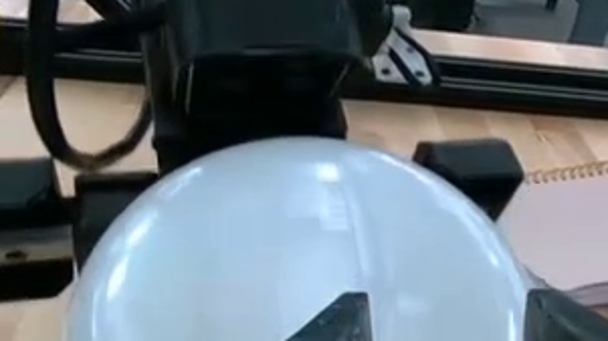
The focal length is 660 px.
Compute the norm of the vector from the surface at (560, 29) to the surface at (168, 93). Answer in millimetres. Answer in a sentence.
A straight line from the surface at (560, 29) to the surface at (168, 93) would be 2806 mm long.

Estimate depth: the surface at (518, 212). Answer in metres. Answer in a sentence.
The range from the camera to the surface at (518, 212) is 0.420 m.

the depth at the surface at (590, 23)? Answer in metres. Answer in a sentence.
The estimated depth of the surface at (590, 23) from the camera is 1.886 m.

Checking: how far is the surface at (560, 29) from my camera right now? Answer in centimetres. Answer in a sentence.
The camera sees the surface at (560, 29) at a depth of 271.4 cm.

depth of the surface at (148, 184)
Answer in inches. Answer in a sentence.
From the viewpoint of this photo, the surface at (148, 184) is 8.7 in away.

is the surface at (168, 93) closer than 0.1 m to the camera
no

